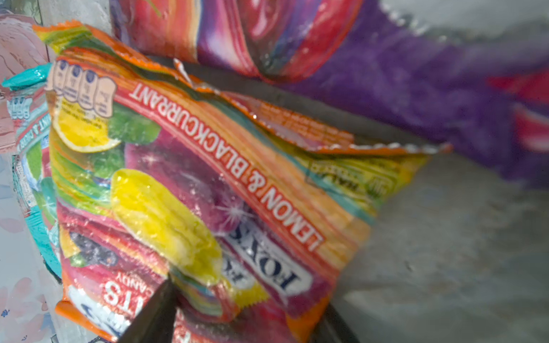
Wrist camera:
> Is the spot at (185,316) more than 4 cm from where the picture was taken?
yes
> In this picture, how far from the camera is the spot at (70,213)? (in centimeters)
8.5 cm
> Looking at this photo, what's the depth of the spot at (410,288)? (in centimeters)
8.2 cm
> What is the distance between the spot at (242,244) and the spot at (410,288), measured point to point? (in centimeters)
5.4 cm
